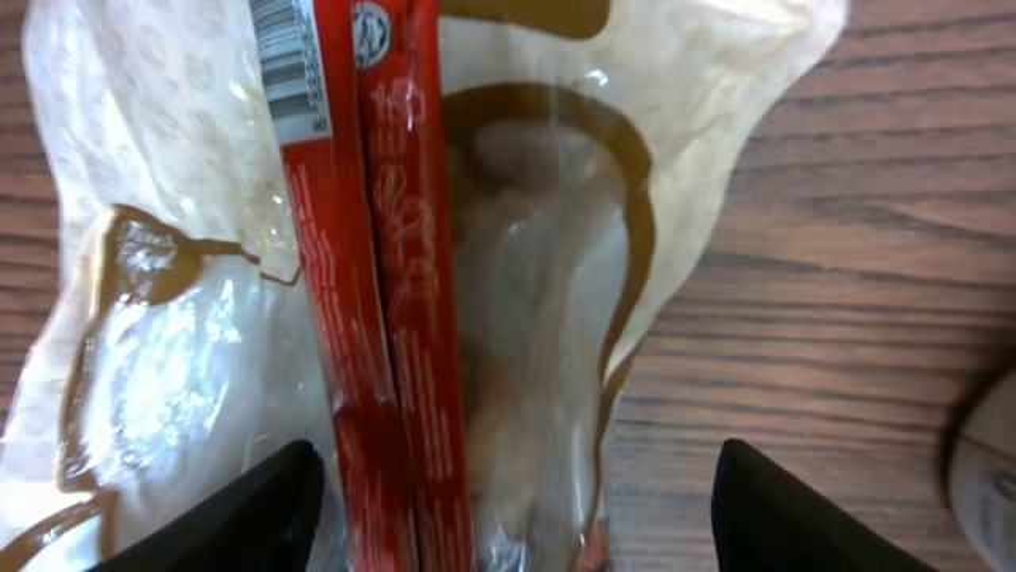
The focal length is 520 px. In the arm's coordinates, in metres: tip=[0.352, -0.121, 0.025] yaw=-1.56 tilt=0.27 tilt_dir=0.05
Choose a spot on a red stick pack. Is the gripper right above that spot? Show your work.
Red stick pack: at (397, 23)
Going straight down, the gripper lands at: (506, 419)
Offset right in the image ≈ -0.017 m
Offset up in the image ≈ 0.075 m
Image right, in the arm's axes = (cos(yaw), sin(yaw)) = (cos(-1.56), sin(-1.56)) = (0.011, -1.000)
Image up, in the arm's axes = (-sin(yaw), cos(yaw)) = (1.000, 0.011)
Move = offset right * image right + offset up * image up = -0.017 * (0.011, -1.000) + 0.075 * (1.000, 0.011) = (0.075, 0.018) m
Goal = tip + move = (0.352, -0.121) + (0.075, 0.018) = (0.427, -0.103) m
Distance to move = sqrt(0.075^2 + 0.018^2) = 0.077 m
Lined up (within 0.02 m)? 0.077 >= 0.02, so no
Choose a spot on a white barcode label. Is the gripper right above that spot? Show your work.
White barcode label: at (302, 72)
Going straight down, the gripper lands at: (506, 419)
Offset right in the image ≈ -0.031 m
Offset up in the image ≈ 0.068 m
Image right, in the arm's axes = (cos(yaw), sin(yaw)) = (cos(-1.56), sin(-1.56)) = (0.011, -1.000)
Image up, in the arm's axes = (-sin(yaw), cos(yaw)) = (1.000, 0.011)
Move = offset right * image right + offset up * image up = -0.031 * (0.011, -1.000) + 0.068 * (1.000, 0.011) = (0.068, 0.032) m
Goal = tip + move = (0.352, -0.121) + (0.068, 0.032) = (0.420, -0.089) m
Distance to move = sqrt(0.068^2 + 0.032^2) = 0.075 m
Lined up (within 0.02 m)? 0.075 >= 0.02, so no
